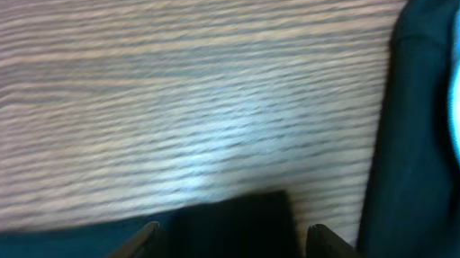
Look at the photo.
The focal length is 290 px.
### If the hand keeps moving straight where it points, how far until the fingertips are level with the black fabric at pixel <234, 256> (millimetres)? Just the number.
15

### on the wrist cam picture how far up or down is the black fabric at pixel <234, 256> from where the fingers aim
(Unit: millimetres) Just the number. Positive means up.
-24

